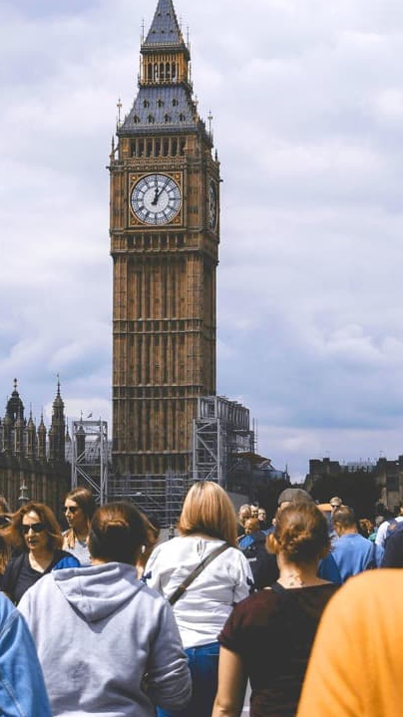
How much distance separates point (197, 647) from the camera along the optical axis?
6549 millimetres

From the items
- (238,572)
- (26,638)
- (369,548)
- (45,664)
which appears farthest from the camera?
(369,548)

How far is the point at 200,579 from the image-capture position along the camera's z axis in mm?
6387

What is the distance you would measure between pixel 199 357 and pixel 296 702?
214 ft

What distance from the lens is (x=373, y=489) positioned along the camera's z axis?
68040 millimetres

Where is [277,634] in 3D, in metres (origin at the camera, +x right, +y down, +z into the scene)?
(0.23, 0.83, 4.35)

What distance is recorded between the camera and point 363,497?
62699 millimetres

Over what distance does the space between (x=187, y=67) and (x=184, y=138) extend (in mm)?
5809

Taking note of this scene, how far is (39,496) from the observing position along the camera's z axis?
70402 millimetres

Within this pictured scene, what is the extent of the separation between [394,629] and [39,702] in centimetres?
191

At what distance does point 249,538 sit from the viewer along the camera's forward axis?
12021mm

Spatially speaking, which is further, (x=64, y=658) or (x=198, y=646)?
(x=198, y=646)

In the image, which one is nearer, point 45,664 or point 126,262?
point 45,664

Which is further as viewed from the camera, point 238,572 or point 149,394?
point 149,394

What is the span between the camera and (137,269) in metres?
70.2

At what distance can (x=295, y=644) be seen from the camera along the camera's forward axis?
4.35m

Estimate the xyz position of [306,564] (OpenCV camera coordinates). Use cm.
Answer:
(33, 65, 450)

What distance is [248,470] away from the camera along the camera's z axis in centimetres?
7098

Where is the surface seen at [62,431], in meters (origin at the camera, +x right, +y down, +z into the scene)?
(-7.36, 3.85, 75.03)

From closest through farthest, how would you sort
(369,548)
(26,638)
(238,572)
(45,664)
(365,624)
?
(365,624) < (26,638) < (45,664) < (238,572) < (369,548)

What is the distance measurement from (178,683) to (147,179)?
66164 mm

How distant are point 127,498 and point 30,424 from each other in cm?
635

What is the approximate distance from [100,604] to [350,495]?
188ft
